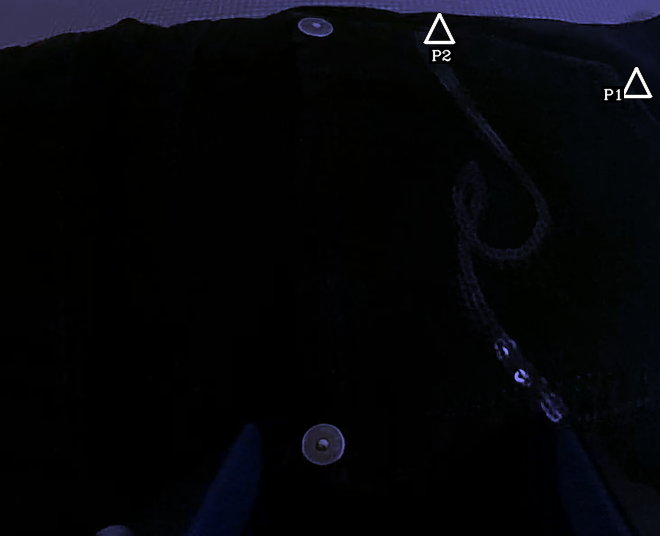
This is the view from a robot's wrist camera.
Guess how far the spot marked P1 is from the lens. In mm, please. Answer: The distance from the camera to the spot marked P1 is 160 millimeters.
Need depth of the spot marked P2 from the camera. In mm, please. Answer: The camera is separated from the spot marked P2 by 159 millimeters.
